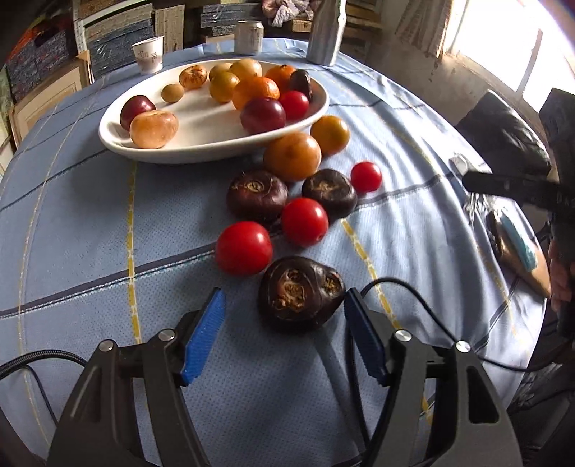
If you measured both the red fruit at <244, 250> and the dark purple fruit at <300, 294>, which would turn out narrower?
Answer: red fruit
Which horizontal direction in the frame leads the white plate at <210, 132> to the dark purple fruit at <300, 294>?
Answer: right
Which way does the white plate at <210, 132> have to go in the picture to reach the dark purple fruit at <300, 294>? Up or down?
Answer: down
